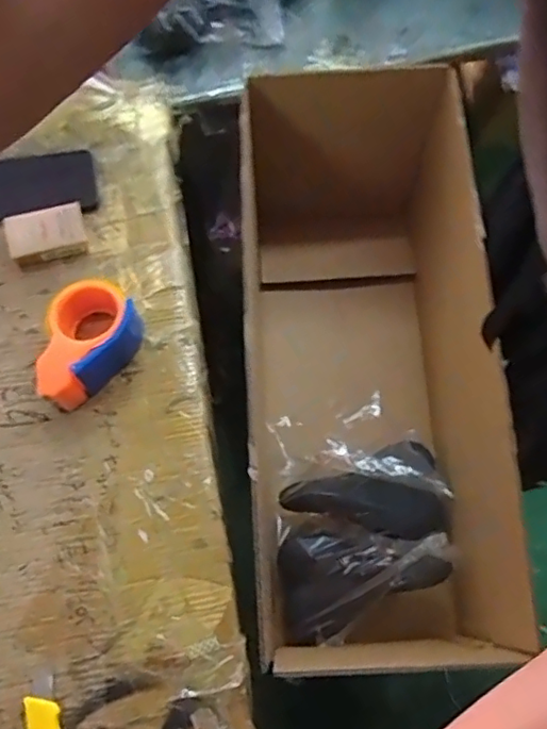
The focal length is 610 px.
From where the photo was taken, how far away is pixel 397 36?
965mm

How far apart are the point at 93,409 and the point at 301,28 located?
2.240ft

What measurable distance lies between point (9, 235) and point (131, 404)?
0.251 metres

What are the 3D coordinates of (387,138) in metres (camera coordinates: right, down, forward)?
(0.200, -0.392, 1.100)

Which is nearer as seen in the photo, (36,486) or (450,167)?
(36,486)

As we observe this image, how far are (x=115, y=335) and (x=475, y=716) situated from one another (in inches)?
18.91

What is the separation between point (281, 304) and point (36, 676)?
727 millimetres

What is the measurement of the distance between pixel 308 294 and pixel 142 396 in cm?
52.2

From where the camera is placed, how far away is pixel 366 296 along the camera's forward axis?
1.139m

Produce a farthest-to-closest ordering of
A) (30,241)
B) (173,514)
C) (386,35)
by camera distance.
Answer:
(386,35), (30,241), (173,514)

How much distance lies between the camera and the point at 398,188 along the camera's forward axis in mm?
1163

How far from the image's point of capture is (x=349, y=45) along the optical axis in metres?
0.964

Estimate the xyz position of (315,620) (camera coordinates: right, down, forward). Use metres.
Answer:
(0.061, 0.372, 0.856)

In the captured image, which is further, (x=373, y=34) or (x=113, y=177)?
(x=373, y=34)

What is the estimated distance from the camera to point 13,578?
1.971ft

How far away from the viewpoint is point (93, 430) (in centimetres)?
66.8

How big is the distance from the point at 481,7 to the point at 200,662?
38.85 inches

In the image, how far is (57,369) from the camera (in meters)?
0.632

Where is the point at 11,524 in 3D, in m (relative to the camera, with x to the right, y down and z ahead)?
(-0.274, 0.167, 0.628)

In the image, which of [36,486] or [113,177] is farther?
[113,177]

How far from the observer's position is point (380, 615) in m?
0.860

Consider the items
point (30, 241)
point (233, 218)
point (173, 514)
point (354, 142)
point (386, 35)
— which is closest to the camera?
point (173, 514)

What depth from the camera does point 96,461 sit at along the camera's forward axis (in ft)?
2.145
